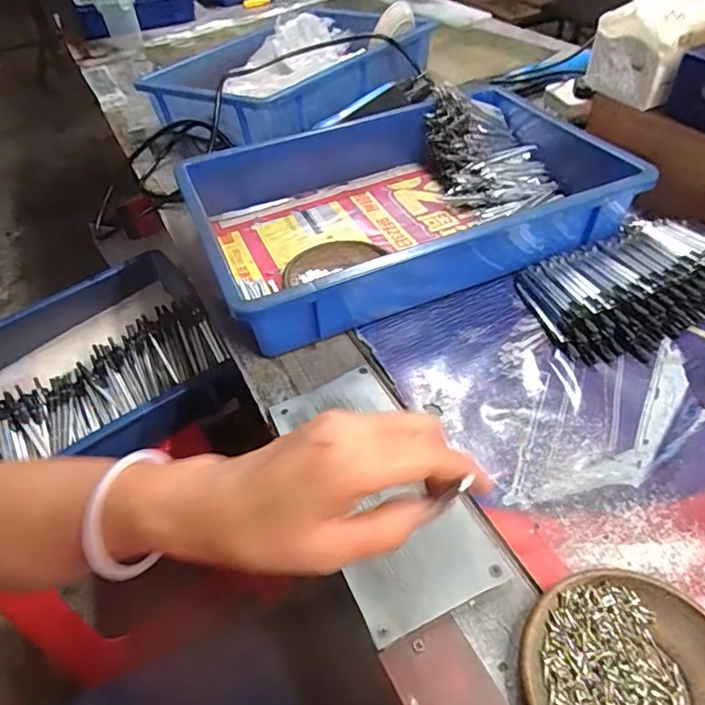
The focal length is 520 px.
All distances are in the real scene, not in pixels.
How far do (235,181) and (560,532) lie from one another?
50.9cm

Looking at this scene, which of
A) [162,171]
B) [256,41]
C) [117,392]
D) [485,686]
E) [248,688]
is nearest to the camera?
[485,686]

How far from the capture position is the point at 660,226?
1.743ft

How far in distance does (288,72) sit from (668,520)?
750mm

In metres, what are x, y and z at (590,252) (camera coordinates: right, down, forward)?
(0.236, -0.099, 0.512)

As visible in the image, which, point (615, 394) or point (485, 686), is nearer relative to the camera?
point (485, 686)

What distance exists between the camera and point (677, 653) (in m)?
0.286

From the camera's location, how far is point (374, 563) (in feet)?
1.058

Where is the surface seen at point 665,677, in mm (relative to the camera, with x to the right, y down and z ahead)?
(169, 176, 280)

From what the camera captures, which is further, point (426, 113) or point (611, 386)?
point (426, 113)

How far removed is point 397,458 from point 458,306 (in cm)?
30.7

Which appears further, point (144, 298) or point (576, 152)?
point (144, 298)

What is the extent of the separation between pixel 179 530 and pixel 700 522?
1.077 feet

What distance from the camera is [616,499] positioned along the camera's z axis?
14.09 inches

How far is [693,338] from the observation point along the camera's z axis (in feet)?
1.488

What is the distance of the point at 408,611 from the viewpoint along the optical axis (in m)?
0.310

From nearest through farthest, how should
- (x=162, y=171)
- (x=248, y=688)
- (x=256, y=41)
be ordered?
(x=248, y=688) < (x=162, y=171) < (x=256, y=41)

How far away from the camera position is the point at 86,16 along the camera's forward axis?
1091 millimetres

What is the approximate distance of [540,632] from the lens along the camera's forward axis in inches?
11.59

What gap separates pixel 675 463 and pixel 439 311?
228 millimetres

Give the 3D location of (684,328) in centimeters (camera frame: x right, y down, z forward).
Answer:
(29.4, -2.2, 46.0)

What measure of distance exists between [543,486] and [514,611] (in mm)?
90

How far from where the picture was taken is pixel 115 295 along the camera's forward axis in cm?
74.8
